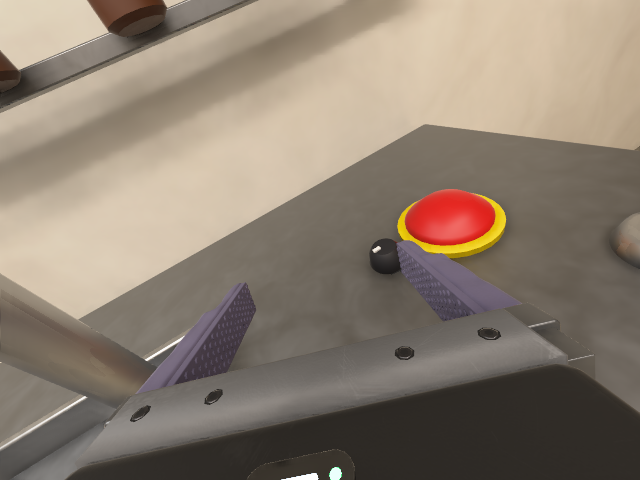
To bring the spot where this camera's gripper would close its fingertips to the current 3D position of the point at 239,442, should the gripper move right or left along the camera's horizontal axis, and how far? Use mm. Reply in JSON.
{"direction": "left", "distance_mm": 19}

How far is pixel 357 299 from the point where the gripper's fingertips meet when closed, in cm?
20.1

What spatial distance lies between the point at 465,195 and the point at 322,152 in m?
0.444

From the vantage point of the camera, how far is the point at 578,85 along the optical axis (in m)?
1.030

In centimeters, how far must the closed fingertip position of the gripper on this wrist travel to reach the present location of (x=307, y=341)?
19.8

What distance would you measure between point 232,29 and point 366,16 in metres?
0.325

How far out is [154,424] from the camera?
0.205 feet

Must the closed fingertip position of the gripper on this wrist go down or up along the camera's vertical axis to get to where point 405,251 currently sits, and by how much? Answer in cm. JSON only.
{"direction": "up", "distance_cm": 2.0}

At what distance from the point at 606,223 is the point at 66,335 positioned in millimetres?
555

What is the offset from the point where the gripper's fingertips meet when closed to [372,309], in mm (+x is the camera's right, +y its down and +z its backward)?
(69, 68, -164)

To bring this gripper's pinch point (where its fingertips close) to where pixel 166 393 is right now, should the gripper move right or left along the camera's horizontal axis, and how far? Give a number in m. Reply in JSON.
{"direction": "left", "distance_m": 0.047}

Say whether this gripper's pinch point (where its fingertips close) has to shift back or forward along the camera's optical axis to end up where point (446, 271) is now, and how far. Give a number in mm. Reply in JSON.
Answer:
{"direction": "back", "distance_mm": 67}

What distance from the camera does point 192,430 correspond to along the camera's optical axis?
5.8 centimetres

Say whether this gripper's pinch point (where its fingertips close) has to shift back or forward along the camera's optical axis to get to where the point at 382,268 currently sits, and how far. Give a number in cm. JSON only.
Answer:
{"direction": "forward", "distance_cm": 19.4}

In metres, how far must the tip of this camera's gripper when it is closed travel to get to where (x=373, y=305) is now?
0.193

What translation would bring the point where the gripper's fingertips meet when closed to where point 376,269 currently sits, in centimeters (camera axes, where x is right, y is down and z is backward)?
(8.3, 1.8, -20.3)

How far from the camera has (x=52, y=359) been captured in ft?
0.512

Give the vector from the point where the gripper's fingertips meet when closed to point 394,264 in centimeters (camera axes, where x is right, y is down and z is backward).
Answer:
(10.7, 0.9, -18.8)

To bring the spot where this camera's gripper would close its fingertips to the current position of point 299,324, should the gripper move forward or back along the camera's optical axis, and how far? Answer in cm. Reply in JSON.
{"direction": "forward", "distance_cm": 18.8}

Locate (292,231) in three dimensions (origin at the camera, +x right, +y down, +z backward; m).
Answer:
(-0.062, -0.019, -0.568)
